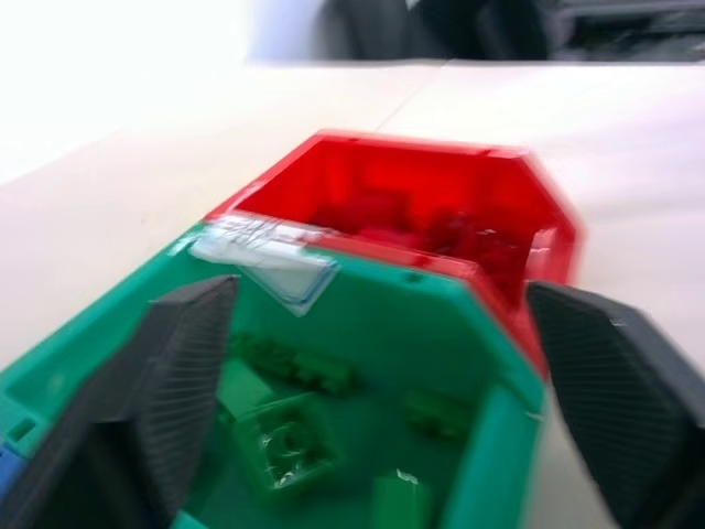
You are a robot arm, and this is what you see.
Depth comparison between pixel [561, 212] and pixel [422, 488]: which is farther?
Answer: pixel [561, 212]
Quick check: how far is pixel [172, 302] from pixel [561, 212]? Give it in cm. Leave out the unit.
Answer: 22.2
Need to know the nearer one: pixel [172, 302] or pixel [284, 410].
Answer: pixel [172, 302]
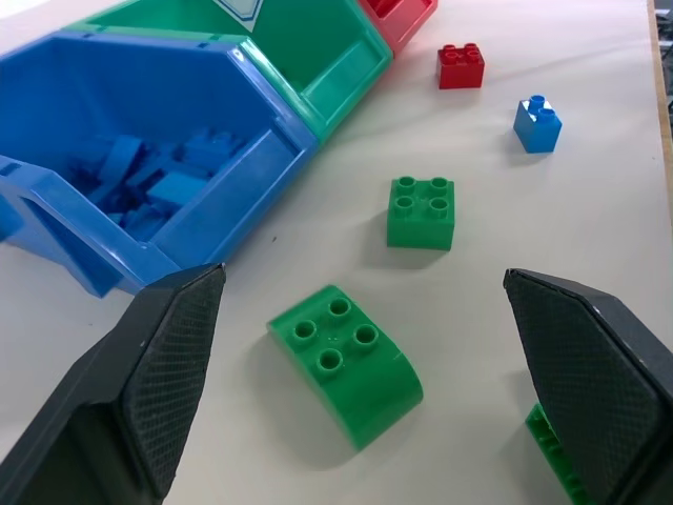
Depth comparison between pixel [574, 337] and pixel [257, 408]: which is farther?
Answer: pixel [257, 408]
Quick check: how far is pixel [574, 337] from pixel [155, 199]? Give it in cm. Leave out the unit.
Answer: 19.1
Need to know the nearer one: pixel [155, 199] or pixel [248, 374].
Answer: pixel [248, 374]
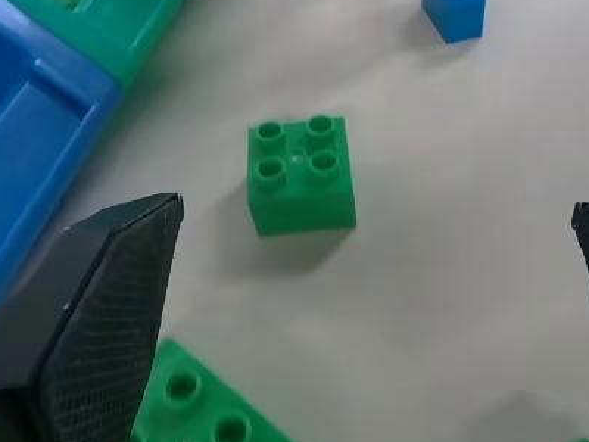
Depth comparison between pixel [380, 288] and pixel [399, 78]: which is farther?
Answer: pixel [399, 78]
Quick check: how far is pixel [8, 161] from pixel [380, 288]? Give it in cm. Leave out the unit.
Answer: 11.1
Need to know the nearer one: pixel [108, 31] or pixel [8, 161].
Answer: pixel [8, 161]
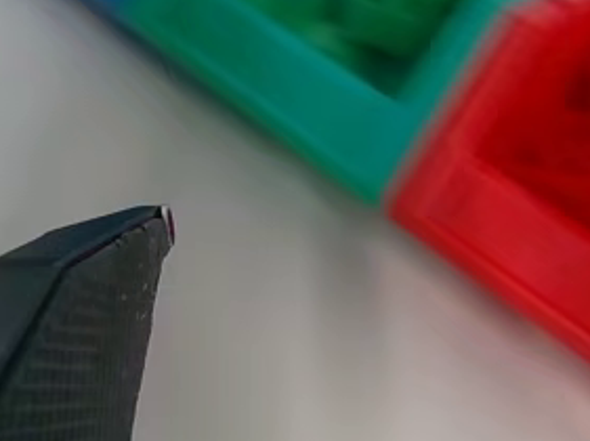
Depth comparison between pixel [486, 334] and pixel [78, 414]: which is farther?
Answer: pixel [486, 334]
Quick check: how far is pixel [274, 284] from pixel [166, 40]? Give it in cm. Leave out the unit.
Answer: 9.6
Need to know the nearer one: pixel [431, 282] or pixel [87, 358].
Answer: pixel [87, 358]
